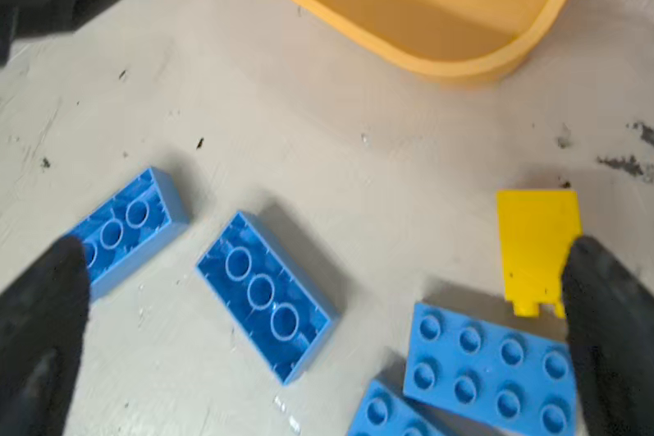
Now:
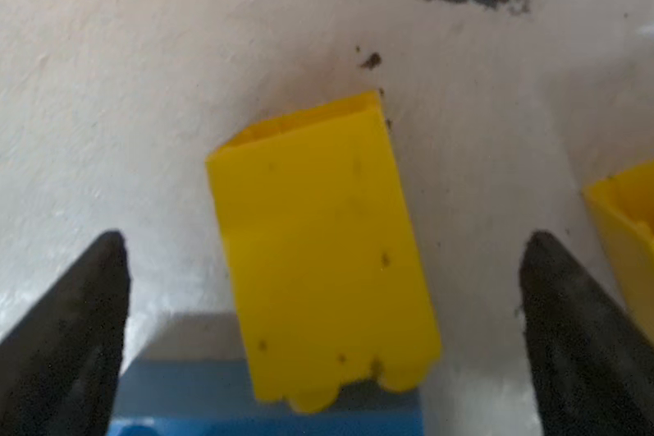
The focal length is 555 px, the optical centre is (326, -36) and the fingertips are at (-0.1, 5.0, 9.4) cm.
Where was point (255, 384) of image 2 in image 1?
[506, 290]
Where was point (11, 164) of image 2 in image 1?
[377, 186]
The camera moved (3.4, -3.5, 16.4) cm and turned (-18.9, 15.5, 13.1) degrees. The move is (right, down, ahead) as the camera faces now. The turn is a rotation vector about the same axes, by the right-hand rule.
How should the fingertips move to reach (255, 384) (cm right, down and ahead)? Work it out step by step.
In image 1: (506, 290)
Lens distortion: small
Without the rotation = (506, 290) rotated by (18.9, -15.5, -13.1) degrees = (378, 43)
Shift in y = 43 − 384 = -341 px
Pixels from centre = 43 − (-36) = 79 px
Depth = (focal length × move down − pixels from centre × move ahead) ÷ shift = (555 × (-3.5) − 79 × 16.4) ÷ (-341) = (-1942.5 − 1295.6) ÷ (-341) = -3238.1 ÷ (-341) = 9.5 cm
Right of the camera ≈ -1.2 cm
Down from the camera ≈ 6.8 cm
From the fingertips = (right, down, depth) − fingertips = (-1.2, 6.8, 9.5) − (-0.1, 5.0, 9.4) = (-1.1, 1.8, 0.1) cm
Between the fingers? maybe
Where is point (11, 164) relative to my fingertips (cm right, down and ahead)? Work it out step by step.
In image 1: (377, 186)
Lens distortion: small
Without the rotation = (377, 186) rotated by (18.9, -15.5, -13.1) degrees = (253, -6)
Shift in x = 253 − 11 = 242 px
Pixels from centre = 253 − 326 = -73 px
Depth = (focal length × move right − pixels from centre × move ahead) ÷ shift = (555 × 3.4 − (-73) × 16.4) ÷ 242 = (1887 − (-1197.2)) ÷ 242 = 3084.2 ÷ 242 = 12.7 cm
Right of the camera ≈ -7.2 cm
Down from the camera ≈ 4.3 cm
From the fingertips = (right, down, depth) − fingertips = (-7.2, 4.3, 12.7) − (-0.1, 5.0, 9.4) = (-7.1, -0.7, 3.3) cm
Between the fingers? no
